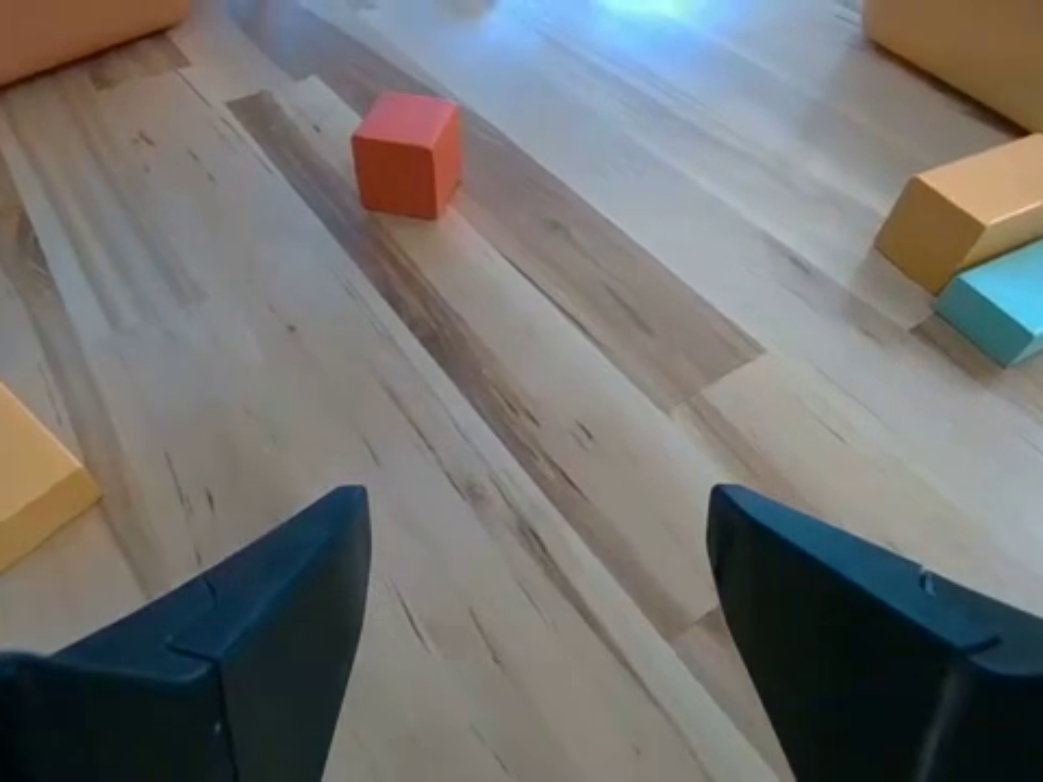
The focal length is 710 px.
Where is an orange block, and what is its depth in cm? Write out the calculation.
Position in the image: (407, 140)
Edges: (406, 94), (406, 213)
Size in the image = 213 - 94 = 119 px
Real size ~ 4.2 cm
Depth = focal length * real size / size in the image = 710 * 4.2 / 119 = 25.1 cm
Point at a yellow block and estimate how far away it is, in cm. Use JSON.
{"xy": [5, 485], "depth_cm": 16.7}
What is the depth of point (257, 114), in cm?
29.9
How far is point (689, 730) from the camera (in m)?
0.149
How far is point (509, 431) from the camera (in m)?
0.197
